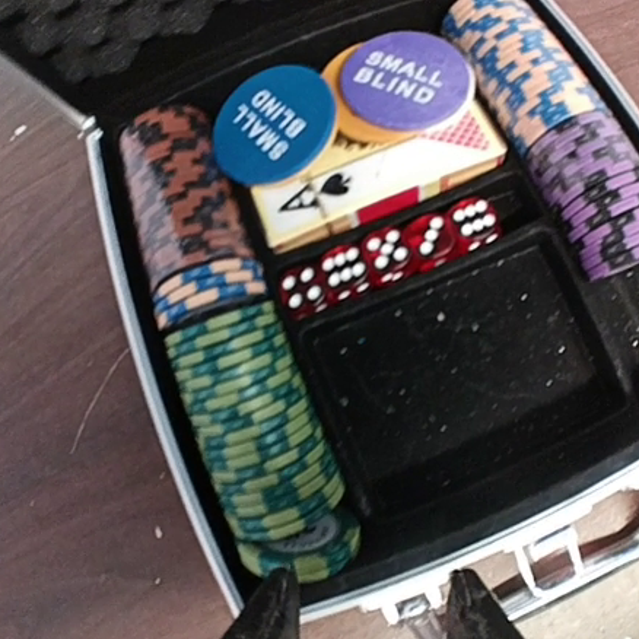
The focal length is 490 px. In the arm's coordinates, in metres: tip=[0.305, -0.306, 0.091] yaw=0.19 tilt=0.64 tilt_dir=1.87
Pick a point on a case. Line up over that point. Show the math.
Case: at (585, 396)
Going straight down, the gripper lands at: (383, 551)
Offset right in the picture ≈ 0.072 m
Offset up in the picture ≈ 0.047 m
Picture right, in the arm's axes = (cos(yaw), sin(yaw)) = (cos(0.19), sin(0.19)) = (0.982, 0.189)
Picture up, in the arm's axes = (-sin(yaw), cos(yaw)) = (-0.189, 0.982)
Move = offset right × picture right + offset up × picture up = 0.072 × (0.982, 0.189) + 0.047 × (-0.189, 0.982) = (0.062, 0.060) m
Goal = tip + move = (0.305, -0.306) + (0.062, 0.060) = (0.367, -0.246) m
Length of the move = √(0.062² + 0.060²) = 0.086 m
Already lined up (within 0.02 m)? 0.086 ≥ 0.02, so no
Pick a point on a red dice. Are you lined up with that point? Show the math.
Red dice: at (304, 293)
Going straight down, the gripper lands at: (383, 551)
Offset right in the picture ≈ -0.028 m
Offset up in the picture ≈ 0.082 m
Picture right, in the arm's axes = (cos(yaw), sin(yaw)) = (cos(0.19), sin(0.19)) = (0.982, 0.189)
Picture up, in the arm's axes = (-sin(yaw), cos(yaw)) = (-0.189, 0.982)
Move = offset right × picture right + offset up × picture up = -0.028 × (0.982, 0.189) + 0.082 × (-0.189, 0.982) = (-0.043, 0.075) m
Goal = tip + move = (0.305, -0.306) + (-0.043, 0.075) = (0.262, -0.231) m
Length of the move = √((-0.043)² + 0.075²) = 0.086 m
Lined up (within 0.02 m)? 0.086 ≥ 0.02, so no
